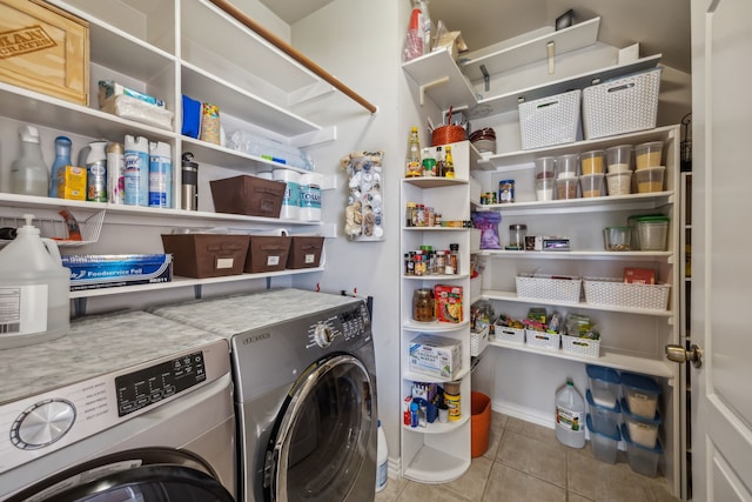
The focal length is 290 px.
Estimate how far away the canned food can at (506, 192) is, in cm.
201.2
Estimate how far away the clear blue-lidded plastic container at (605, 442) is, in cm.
175.0
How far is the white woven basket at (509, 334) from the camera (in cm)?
200.4
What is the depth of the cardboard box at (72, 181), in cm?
98.8
